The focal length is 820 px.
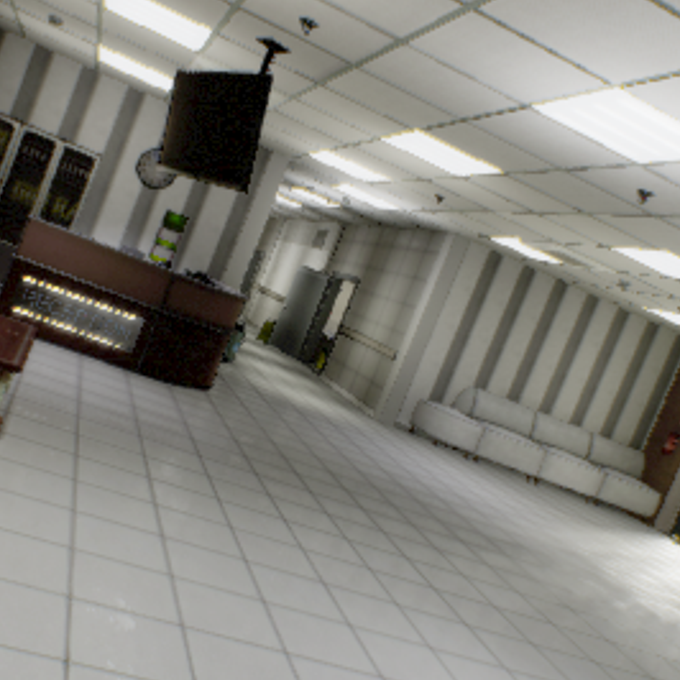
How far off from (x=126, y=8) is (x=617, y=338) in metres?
10.3

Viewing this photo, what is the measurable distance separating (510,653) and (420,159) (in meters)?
5.42

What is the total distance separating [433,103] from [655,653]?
4.54 metres

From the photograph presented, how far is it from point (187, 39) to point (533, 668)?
19.7 ft

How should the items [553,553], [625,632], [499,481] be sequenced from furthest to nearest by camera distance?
[499,481]
[553,553]
[625,632]

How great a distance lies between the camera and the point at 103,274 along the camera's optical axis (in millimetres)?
8545

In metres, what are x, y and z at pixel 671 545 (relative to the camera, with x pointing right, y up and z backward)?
(5.07, -3.19, -12.92)

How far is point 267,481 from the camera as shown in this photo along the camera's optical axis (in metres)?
6.57

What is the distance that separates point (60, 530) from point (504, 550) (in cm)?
482

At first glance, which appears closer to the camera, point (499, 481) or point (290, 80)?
point (290, 80)

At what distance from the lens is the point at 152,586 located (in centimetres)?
376

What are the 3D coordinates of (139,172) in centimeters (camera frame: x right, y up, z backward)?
(-292, 240, -1165)

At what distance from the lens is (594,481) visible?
1383 centimetres

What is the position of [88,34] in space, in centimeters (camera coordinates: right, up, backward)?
(-284, 342, -905)

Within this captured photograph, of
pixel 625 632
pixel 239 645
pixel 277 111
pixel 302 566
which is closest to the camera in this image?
pixel 239 645

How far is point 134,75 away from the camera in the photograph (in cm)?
1046

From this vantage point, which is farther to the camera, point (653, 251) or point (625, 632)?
point (653, 251)

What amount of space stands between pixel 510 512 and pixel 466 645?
532 cm

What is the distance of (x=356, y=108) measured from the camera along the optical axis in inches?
302

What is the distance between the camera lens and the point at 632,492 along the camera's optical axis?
46.2 feet

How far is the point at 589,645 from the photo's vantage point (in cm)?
577

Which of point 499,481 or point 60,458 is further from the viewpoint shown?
point 499,481

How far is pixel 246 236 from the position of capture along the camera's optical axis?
12.3 meters
